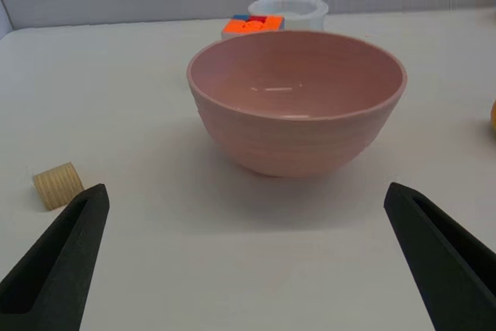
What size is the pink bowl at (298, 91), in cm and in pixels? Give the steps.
Actual span ≈ 12.0 cm
Edge pixels: (196, 104), (395, 104)
Span in pixels = 395 - 196 = 199 px
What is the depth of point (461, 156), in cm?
29.5
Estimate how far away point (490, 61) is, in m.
0.43
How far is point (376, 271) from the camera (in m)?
0.22
